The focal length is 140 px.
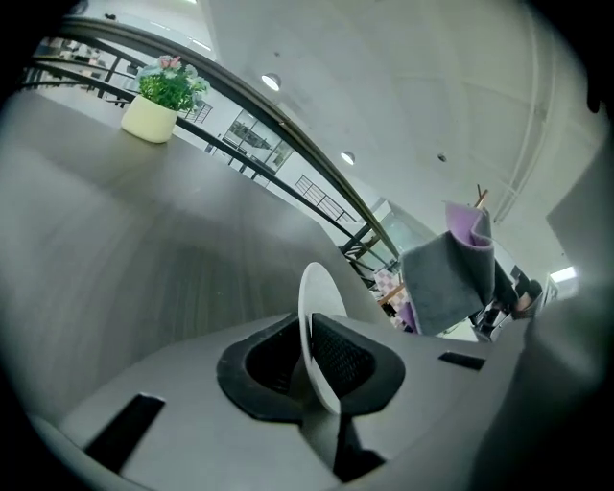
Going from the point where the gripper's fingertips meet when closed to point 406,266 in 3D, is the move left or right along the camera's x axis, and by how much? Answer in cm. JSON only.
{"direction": "right", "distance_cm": 13.6}

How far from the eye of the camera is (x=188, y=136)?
4200 mm

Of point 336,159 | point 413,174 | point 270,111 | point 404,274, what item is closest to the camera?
point 404,274

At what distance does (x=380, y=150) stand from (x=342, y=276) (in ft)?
18.605

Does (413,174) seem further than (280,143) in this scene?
No

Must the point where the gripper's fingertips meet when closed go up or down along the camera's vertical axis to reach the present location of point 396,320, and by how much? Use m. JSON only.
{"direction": "down", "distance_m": 0.854}

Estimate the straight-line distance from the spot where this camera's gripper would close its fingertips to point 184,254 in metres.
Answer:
0.139

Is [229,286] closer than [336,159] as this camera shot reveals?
Yes

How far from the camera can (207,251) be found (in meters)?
0.148

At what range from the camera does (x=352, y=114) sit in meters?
3.514

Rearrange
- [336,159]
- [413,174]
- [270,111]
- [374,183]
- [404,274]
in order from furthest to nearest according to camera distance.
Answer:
[336,159]
[374,183]
[413,174]
[270,111]
[404,274]

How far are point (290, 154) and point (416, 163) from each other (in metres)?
6.066

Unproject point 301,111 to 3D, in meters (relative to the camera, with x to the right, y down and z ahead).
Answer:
(-0.220, -5.390, 4.790)

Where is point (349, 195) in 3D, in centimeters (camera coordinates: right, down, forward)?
(25.9, -28.7, 84.1)

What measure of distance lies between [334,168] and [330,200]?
5.575 m

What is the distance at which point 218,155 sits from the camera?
5897mm

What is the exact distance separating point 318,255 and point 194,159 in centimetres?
41.7

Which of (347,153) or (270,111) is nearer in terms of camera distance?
(270,111)

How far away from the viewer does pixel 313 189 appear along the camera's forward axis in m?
6.774

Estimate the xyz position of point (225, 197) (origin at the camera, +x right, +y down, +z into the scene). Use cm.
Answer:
(-16.7, -9.4, 27.1)

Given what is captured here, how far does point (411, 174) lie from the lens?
3597mm

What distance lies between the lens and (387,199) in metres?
4.330

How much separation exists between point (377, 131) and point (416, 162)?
4.904ft

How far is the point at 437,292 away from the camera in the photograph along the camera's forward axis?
0.168m

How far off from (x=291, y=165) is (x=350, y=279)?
8105 millimetres

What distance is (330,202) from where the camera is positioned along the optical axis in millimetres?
6014

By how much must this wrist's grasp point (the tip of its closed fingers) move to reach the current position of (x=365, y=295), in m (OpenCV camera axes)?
(0.171, 0.112, 0.307)
